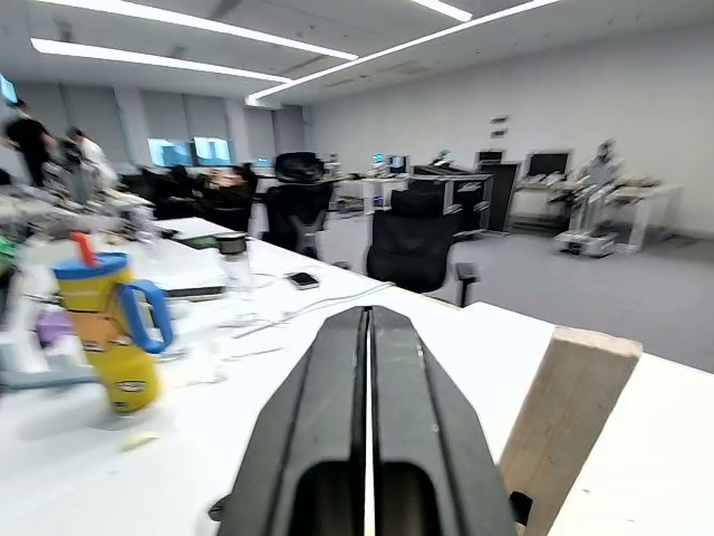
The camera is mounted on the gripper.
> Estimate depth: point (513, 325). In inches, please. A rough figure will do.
24
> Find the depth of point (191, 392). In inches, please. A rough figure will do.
18
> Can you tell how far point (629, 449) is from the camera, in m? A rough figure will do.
0.36
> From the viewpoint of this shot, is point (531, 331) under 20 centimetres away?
no
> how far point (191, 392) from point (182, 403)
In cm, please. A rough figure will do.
2
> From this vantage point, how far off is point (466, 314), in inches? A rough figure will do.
26
